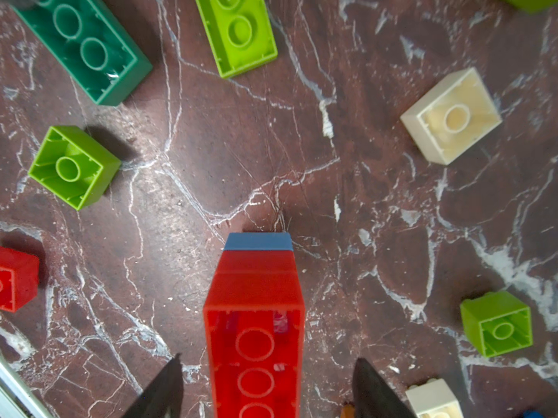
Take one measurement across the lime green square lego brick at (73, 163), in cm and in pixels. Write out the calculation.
True span ≈ 3.7 cm
Edge pixels: (53, 192), (92, 138)
Span in the image = √((92 - 53)² + (192 - 138)²) = 67 px
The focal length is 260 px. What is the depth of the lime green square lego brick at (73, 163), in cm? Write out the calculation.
Depth = focal length × true span / span in the image = 260 × 3.7 / 67 = 14.4 cm
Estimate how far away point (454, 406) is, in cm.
20.0
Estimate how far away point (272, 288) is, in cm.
8.9
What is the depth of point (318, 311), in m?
0.200
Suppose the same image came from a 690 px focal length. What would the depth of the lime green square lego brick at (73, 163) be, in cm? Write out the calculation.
Depth = focal length × true span / span in the image = 690 × 3.7 / 67 = 38.1 cm
